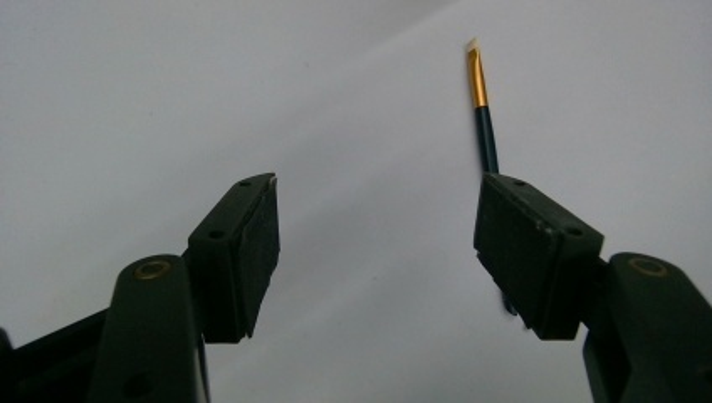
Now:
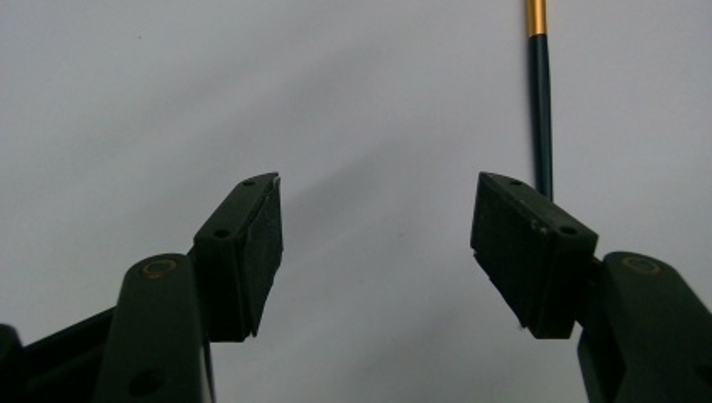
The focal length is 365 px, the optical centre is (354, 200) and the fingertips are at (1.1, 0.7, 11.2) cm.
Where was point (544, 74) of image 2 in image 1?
[489, 137]
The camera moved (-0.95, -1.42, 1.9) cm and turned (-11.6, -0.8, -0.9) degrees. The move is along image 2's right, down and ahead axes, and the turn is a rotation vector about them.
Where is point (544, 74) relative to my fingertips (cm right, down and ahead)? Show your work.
Same point in image 1: (489, 137)
Lens distortion: small
Corrected for the turn = (489, 137) rotated by (11.6, 0.8, 0.9) degrees = (505, 59)
Shift in x = 505 − 544 = -39 px
Pixels from centre = 505 − 354 = 151 px
Depth = (focal length × move right − pixels from centre × move ahead) ÷ shift = (365 × (-0.95) − 151 × 1.9) ÷ (-39) = (-346.75 − 286.9) ÷ (-39) = -633.65 ÷ (-39) = 16.2 cm
Right of the camera = (x − centre x) × depth ÷ focal length = (544 − 354) × 16.2 ÷ 365 = 8.4 cm
Down from the camera = (y − centre y) × depth ÷ focal length = (74 − 200) × 16.2 ÷ 365 = -5.6 cm
From the fingertips = (right, down, depth) − fingertips = (8.4, -5.6, 16.2) − (1.1, 0.7, 11.2) = (7.3, -6.3, 5.0) cm
Between the fingers? no
